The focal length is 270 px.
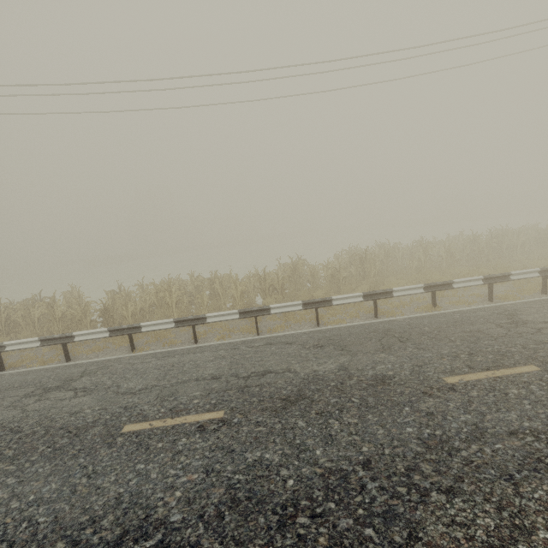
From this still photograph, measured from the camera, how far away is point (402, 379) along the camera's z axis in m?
5.24

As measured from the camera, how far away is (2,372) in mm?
8219

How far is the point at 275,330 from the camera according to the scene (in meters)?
9.08

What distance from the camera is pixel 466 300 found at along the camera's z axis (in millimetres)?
9984

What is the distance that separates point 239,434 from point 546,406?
472 centimetres

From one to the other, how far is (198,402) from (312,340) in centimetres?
351

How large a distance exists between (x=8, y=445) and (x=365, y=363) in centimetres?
678

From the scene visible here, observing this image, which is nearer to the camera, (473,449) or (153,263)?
(473,449)

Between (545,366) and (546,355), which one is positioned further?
(546,355)

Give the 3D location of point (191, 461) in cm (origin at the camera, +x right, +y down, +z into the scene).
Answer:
(-119, 270, 393)

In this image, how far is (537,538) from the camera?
2619mm

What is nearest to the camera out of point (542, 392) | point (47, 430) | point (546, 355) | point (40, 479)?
point (40, 479)

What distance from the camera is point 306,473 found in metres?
3.54

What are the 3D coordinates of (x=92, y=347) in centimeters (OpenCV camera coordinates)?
(-620, 250, 938)

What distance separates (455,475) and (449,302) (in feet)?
25.9

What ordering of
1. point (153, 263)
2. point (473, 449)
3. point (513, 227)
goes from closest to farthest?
point (473, 449), point (513, 227), point (153, 263)

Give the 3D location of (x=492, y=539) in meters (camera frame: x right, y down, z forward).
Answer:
(2.12, 2.57, 2.65)

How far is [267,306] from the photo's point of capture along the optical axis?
8633 mm

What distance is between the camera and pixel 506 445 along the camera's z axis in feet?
11.8

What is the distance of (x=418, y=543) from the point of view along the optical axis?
269cm

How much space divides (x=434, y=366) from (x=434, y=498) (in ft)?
9.74

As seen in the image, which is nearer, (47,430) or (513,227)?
(47,430)
